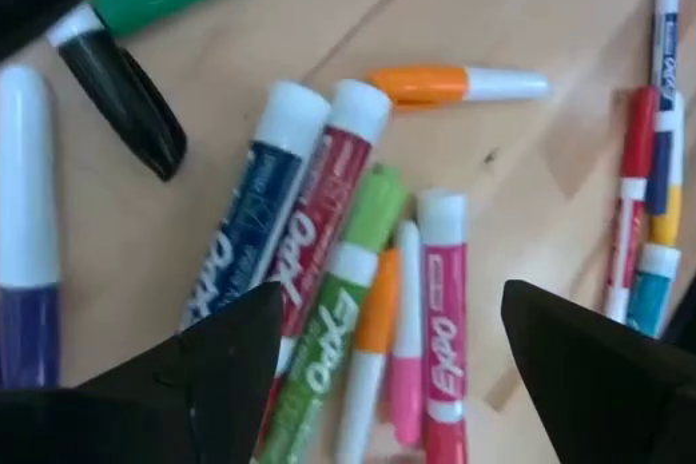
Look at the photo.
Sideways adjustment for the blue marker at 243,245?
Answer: Roughly 44 millimeters to the left for the blue marker at 243,245.
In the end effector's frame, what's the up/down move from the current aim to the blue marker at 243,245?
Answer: Approximately 7 millimeters up.
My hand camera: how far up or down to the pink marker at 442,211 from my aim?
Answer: Estimate: 5 millimeters up.
